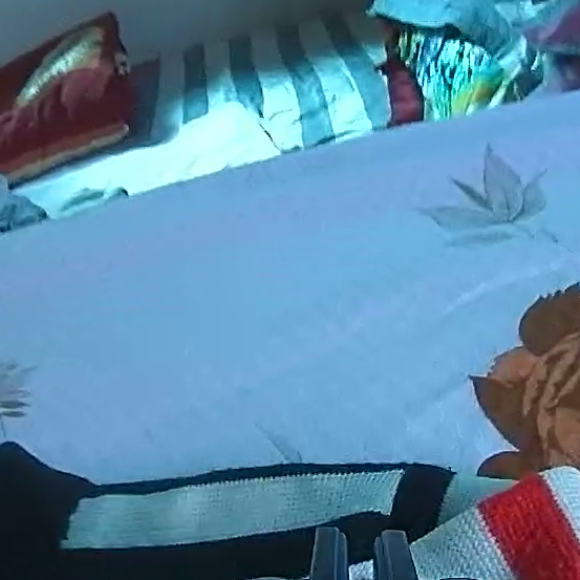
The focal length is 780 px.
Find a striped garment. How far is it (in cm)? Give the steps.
Pixel: (310, 82)
Edges: (155, 118), (378, 66)
Span in pixels = sqrt((378 - 155)**2 + (118 - 66)**2) = 229 px
Real span ~ 40.3 cm
Distance = focal length * real span / span in pixels = 780 * 40.3 / 229 = 137.3 cm
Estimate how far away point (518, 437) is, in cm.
24.6
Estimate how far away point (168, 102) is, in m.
1.360
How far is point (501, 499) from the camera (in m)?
0.203
